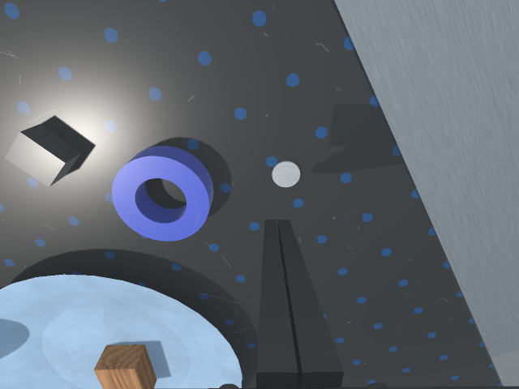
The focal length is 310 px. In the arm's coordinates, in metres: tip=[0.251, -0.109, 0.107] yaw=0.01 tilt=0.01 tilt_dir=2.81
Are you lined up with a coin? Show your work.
Coin: pixel (285, 173)
Where the gripper would land: (274, 187)
Offset right in the picture ≈ 0.007 m
Offset up in the picture ≈ 0.011 m
Picture right, in the arm's axes = (cos(yaw), sin(yaw)) = (cos(0.01), sin(0.01)) = (1.000, 0.010)
Picture up, in the arm's axes = (-sin(yaw), cos(yaw)) = (-0.010, 1.000)
Move = offset right · picture right + offset up · picture up = 0.007 · (1.000, 0.010) + 0.011 · (-0.010, 1.000) = (0.007, 0.011) m
Target = tip + move = (0.251, -0.109) + (0.007, 0.011) = (0.258, -0.098) m
Length of the move = √(0.007² + 0.011²) = 0.013 m
Lined up (within 0.02 m)? 0.013 < 0.02, so yes
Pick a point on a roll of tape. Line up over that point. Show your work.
Roll of tape: pixel (156, 215)
Where the gripper would land: (274, 187)
Offset right in the picture ≈ -0.079 m
Offset up in the picture ≈ -0.014 m
Picture right, in the arm's axes = (cos(yaw), sin(yaw)) = (cos(0.01), sin(0.01)) = (1.000, 0.010)
Picture up, in the arm's axes = (-sin(yaw), cos(yaw)) = (-0.010, 1.000)
Move = offset right · picture right + offset up · picture up = -0.079 · (1.000, 0.010) + (-0.014) · (-0.010, 1.000) = (-0.079, -0.015) m
Target = tip + move = (0.251, -0.109) + (-0.079, -0.015) = (0.172, -0.124) m
Length of the move = √((-0.079)² + (-0.015)²) = 0.080 m
Lined up before the move (within 0.02 m)? 0.080 ≥ 0.02, so no
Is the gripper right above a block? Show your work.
Block: pixel (42, 155)
Where the gripper would land: (274, 187)
Offset right in the picture ≈ -0.137 m
Offset up in the picture ≈ 0.029 m
Picture right, in the arm's axes = (cos(yaw), sin(yaw)) = (cos(0.01), sin(0.01)) = (1.000, 0.010)
Picture up, in the arm's axes = (-sin(yaw), cos(yaw)) = (-0.010, 1.000)
Move = offset right · picture right + offset up · picture up = -0.137 · (1.000, 0.010) + 0.029 · (-0.010, 1.000) = (-0.137, 0.028) m
Target = tip + move = (0.251, -0.109) + (-0.137, 0.028) = (0.114, -0.081) m
Length of the move = √((-0.137)² + 0.028²) = 0.140 m
Lined up (within 0.02 m)? 0.140 ≥ 0.02, so no
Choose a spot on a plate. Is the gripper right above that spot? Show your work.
Plate: pixel (96, 317)
Where the gripper would land: (274, 187)
Offset right in the picture ≈ -0.149 m
Offset up in the picture ≈ -0.120 m
Picture right, in the arm's axes = (cos(yaw), sin(yaw)) = (cos(0.01), sin(0.01)) = (1.000, 0.010)
Picture up, in the arm's axes = (-sin(yaw), cos(yaw)) = (-0.010, 1.000)
Move = offset right · picture right + offset up · picture up = -0.149 · (1.000, 0.010) + (-0.120) · (-0.010, 1.000) = (-0.148, -0.121) m
Target = tip + move = (0.251, -0.109) + (-0.148, -0.121) = (0.103, -0.230) m
Length of the move = √((-0.148)² + (-0.121)²) = 0.191 m
Lined up (within 0.02 m)? 0.191 ≥ 0.02, so no
